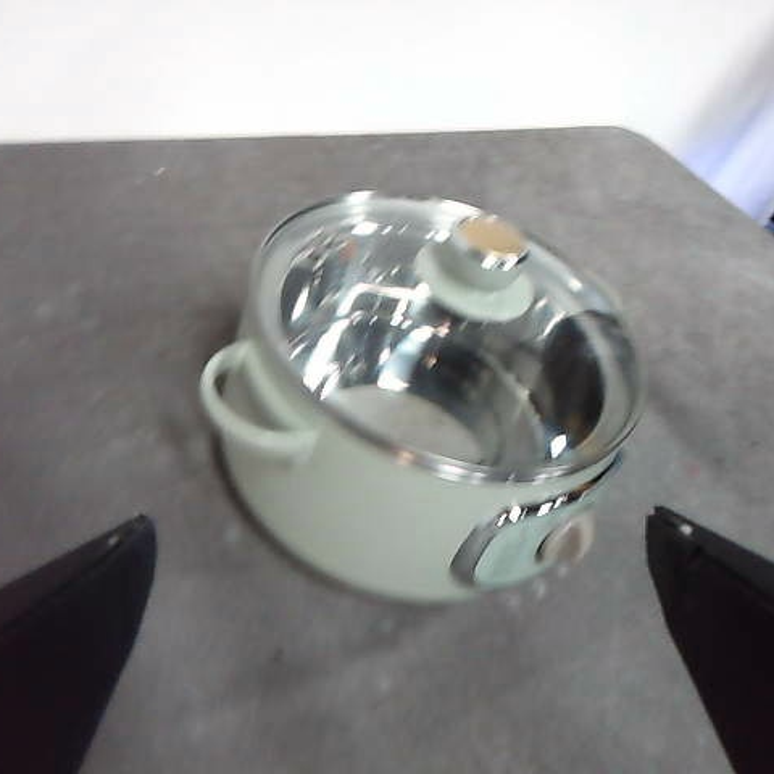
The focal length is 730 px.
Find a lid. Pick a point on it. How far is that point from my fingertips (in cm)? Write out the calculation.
Where the fingertips would meet: pixel (401, 536), depth ~ 13.3 cm
Lid: pixel (439, 339), depth ~ 52.1 cm
Forward = object depth - fingertip depth = 52.1 - 13.3 = 38.8 cm
Right of the fingertips ~ 2.7 cm
Down from the fingertips ~ -6.2 cm
Straight-line distance = sqrt(forward**2 + right**2 + down**2) = sqrt(38.8**2 + 2.7**2 + (-6.2)**2) = 39.4 cm
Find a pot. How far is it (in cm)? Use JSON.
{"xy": [408, 482], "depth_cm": 35.5}
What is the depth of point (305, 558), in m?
0.418
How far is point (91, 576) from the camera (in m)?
0.107
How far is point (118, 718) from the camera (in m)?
0.360
